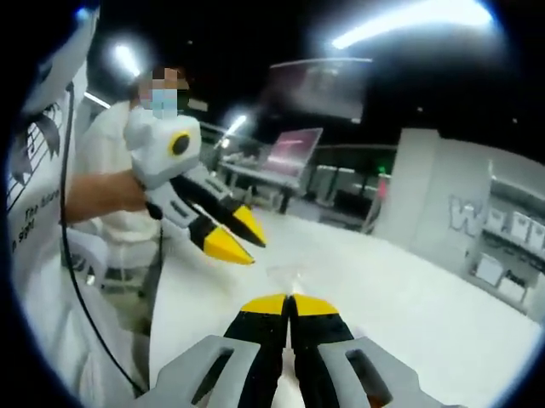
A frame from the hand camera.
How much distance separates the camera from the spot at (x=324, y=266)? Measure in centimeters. 36.5 centimeters.
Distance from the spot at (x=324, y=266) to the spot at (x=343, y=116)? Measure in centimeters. 57.9 centimeters.
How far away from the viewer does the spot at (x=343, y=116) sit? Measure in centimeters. 62.1 centimeters.
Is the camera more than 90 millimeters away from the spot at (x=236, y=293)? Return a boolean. True
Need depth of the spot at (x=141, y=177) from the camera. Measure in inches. 5.3 inches.
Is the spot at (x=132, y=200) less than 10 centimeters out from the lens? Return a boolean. False
